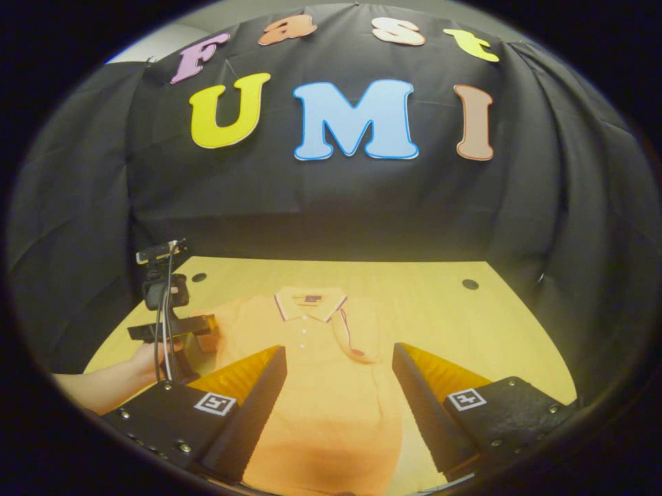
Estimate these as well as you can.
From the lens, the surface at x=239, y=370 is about 0.104 m away.
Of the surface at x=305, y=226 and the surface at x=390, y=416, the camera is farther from the surface at x=305, y=226.
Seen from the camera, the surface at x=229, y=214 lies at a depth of 0.706 m.
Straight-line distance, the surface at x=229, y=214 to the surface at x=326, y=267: 0.393 m.
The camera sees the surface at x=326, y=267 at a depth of 0.672 m.
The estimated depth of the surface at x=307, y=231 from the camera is 0.705 m.
